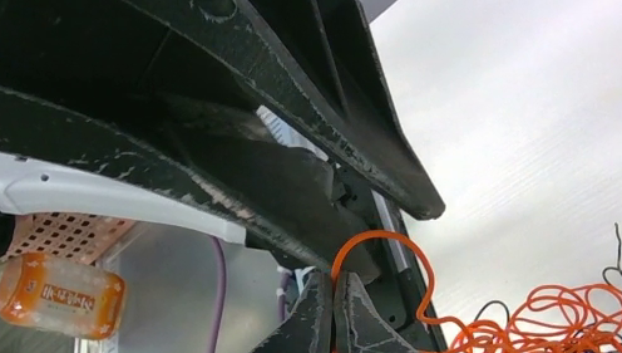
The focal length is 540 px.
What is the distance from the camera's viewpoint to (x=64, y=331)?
0.73m

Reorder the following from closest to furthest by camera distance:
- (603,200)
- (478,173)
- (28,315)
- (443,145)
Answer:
(603,200) → (478,173) → (443,145) → (28,315)

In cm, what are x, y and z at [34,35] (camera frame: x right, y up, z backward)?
(-6.6, 3.3, -13.6)

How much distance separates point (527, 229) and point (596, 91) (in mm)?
126

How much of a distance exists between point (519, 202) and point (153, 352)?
507mm

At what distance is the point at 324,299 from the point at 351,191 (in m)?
0.44

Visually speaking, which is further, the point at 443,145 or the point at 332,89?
the point at 443,145

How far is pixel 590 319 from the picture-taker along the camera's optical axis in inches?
14.23

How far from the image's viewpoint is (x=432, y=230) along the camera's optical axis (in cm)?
48.5

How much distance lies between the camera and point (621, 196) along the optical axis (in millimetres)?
384

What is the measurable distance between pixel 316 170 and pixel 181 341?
1.808ft

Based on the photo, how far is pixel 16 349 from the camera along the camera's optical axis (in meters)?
2.99

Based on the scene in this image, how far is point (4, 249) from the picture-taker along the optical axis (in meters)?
0.74

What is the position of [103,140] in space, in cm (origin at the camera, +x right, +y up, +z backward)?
(-5.5, 0.9, -14.7)

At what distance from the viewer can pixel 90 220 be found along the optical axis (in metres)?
0.82

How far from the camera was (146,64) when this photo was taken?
153 mm

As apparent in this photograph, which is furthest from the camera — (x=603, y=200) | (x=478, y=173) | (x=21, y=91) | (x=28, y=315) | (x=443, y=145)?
(x=28, y=315)

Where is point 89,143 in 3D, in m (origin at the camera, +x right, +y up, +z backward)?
(-0.058, 0.008, -0.147)

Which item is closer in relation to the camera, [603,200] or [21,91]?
[21,91]

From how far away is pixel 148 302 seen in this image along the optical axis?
2.491ft

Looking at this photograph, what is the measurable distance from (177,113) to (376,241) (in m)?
0.37

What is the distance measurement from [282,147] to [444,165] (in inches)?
13.74

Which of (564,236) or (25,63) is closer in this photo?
(25,63)
